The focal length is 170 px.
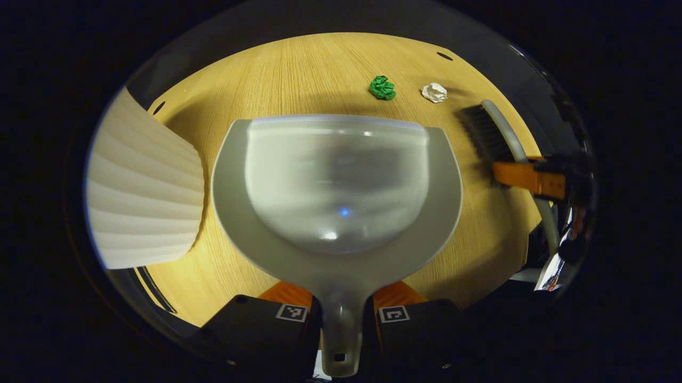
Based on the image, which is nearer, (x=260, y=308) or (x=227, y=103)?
(x=260, y=308)

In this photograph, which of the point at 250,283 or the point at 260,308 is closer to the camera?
the point at 260,308

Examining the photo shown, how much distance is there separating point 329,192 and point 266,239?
2.74 inches

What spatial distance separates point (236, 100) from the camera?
181mm

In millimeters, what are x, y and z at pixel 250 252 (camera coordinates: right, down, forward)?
(-62, 46, 101)

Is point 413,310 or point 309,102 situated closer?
point 413,310

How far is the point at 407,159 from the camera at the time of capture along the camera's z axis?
0.494ft

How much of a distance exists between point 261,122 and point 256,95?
0.352ft

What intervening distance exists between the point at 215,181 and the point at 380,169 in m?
0.142

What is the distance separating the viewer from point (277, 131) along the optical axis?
14.2 centimetres

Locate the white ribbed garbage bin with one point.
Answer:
[144, 186]

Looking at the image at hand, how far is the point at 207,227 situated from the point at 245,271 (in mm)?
72

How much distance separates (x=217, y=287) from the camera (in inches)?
5.29

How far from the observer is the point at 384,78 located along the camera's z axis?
0.176 m

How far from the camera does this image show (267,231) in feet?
0.434

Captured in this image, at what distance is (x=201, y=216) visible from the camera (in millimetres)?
139

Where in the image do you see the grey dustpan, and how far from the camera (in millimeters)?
(335,181), 149 millimeters

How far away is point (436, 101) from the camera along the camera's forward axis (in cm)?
20.3

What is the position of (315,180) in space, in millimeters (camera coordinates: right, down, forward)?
(-21, -14, 148)
